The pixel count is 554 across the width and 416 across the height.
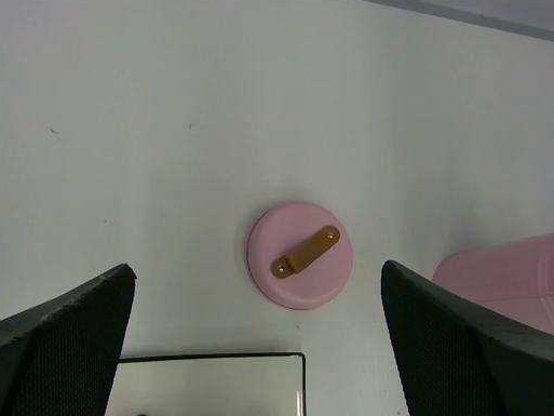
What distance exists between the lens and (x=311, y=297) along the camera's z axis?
0.405m

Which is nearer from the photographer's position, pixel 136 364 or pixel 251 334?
pixel 136 364

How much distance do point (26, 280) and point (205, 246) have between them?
6.23 inches

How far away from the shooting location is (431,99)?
54.6 centimetres

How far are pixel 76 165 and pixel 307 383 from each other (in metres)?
0.301

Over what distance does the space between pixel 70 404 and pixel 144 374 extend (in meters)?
0.278

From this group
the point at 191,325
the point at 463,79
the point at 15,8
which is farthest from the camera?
the point at 463,79

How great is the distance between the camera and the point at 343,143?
487 millimetres

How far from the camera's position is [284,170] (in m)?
0.455

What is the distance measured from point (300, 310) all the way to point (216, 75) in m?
0.265

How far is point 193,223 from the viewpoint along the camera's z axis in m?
0.408

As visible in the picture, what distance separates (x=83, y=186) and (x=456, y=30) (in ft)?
1.721

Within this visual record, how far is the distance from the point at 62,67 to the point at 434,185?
1.402 feet

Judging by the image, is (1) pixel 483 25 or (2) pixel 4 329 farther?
(1) pixel 483 25

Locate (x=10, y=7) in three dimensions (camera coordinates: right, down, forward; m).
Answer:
(-0.265, -0.200, 0.409)

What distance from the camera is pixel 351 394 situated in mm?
412

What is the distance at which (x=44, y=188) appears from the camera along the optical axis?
0.374 m

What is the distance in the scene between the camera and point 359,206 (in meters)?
0.471

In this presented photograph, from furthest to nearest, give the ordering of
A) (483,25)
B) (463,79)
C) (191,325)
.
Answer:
(483,25)
(463,79)
(191,325)

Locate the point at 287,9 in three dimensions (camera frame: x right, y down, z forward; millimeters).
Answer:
(13, -239, 514)

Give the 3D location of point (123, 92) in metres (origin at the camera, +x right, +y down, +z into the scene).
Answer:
(-0.155, -0.116, 0.421)

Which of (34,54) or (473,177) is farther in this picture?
(473,177)

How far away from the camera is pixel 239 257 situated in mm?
414
